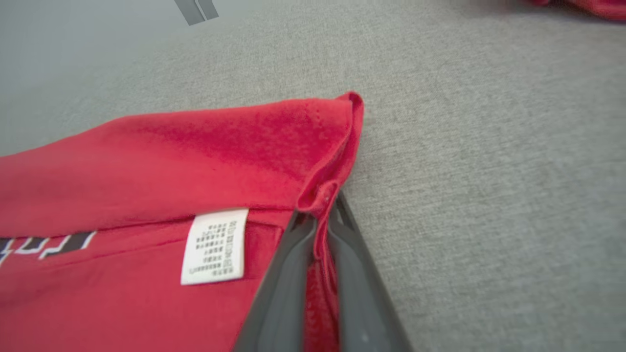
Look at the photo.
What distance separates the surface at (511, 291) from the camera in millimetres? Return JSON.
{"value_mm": 76}
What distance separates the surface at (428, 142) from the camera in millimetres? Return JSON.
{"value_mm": 111}
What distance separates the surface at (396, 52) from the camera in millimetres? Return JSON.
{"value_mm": 152}
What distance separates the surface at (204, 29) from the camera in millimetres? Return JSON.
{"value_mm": 254}
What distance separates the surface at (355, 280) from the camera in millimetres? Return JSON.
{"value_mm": 62}
